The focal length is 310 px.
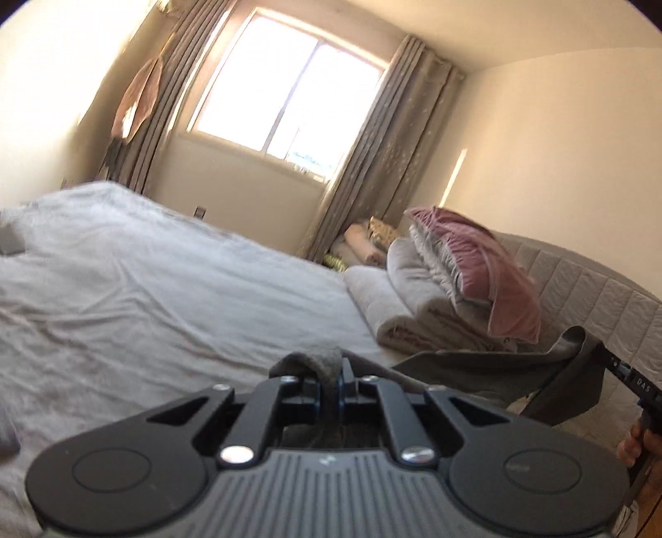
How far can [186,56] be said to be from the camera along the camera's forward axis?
5.730 ft

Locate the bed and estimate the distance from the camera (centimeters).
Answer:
(145, 290), 64.9 centimeters

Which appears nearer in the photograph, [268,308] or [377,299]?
[268,308]

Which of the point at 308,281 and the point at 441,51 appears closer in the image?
the point at 308,281

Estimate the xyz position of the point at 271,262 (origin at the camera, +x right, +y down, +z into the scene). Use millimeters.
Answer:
(-250, -130, 1377)

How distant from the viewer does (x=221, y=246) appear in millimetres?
1269

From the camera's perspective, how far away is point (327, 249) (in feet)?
8.578

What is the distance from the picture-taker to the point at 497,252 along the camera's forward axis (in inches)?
36.59

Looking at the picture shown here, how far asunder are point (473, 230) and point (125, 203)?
149.2 cm

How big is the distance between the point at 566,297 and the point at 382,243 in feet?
4.308

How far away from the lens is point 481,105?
2.026 metres

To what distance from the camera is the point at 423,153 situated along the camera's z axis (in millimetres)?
2559

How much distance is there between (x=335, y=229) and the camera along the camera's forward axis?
2576 millimetres

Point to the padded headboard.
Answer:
(600, 298)

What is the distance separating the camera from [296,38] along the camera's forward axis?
6.836ft

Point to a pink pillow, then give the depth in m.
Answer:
(488, 265), 0.877 m

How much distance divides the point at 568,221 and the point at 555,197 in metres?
0.184

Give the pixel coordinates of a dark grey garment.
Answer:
[488,373]

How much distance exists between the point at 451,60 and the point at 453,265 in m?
2.595

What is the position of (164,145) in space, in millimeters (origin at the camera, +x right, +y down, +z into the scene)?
(-1310, -1176, 2041)

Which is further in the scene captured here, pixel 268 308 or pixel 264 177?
pixel 264 177
